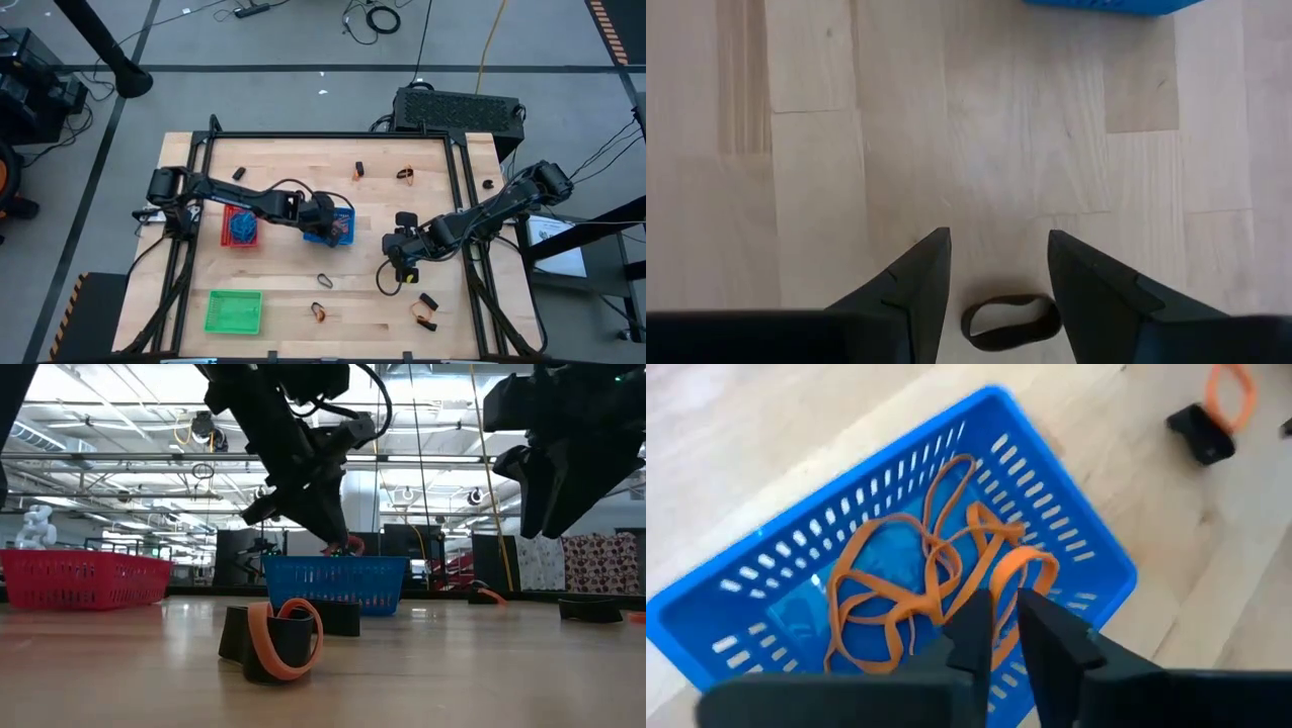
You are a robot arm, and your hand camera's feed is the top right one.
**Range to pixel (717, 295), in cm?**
About 16.9 cm.

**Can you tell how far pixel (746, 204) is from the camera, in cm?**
About 17.1 cm.

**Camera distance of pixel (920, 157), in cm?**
About 18.1 cm.

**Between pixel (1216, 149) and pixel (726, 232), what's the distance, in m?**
About 0.286 m.

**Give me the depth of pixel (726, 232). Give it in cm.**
About 16.9 cm.

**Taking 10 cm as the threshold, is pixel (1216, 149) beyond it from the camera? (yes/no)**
Yes.

